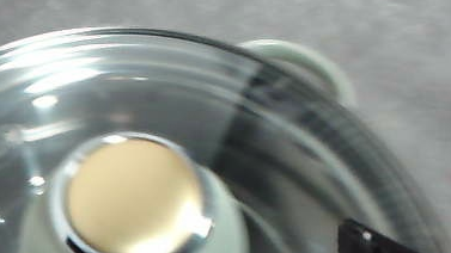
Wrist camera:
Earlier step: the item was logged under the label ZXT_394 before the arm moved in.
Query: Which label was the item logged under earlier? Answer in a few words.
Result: ZXT_394
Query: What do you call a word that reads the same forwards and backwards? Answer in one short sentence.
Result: A word that reads the same in both directions is called a palindrome.
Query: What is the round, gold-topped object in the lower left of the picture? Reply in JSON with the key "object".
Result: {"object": "lid knob"}
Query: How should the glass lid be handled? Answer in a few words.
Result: Lift it gently by its knob.
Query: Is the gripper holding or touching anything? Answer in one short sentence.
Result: It isn't clear from this blurry view that the gripper is holding or touching anything.
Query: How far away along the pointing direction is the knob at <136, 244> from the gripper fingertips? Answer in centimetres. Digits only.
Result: 1.8
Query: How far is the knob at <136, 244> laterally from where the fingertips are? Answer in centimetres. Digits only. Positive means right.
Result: -0.6
